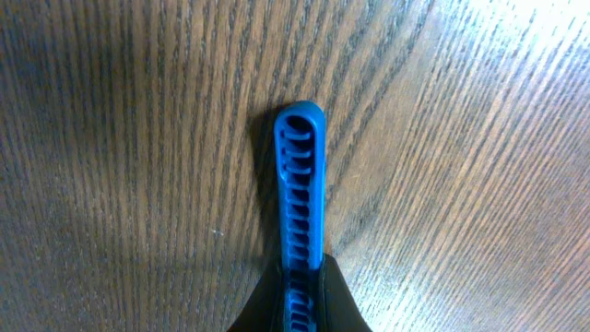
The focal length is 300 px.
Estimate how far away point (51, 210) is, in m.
0.084
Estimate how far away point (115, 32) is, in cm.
6.5
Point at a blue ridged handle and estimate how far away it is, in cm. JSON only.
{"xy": [300, 124], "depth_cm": 7.2}
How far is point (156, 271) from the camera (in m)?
0.095
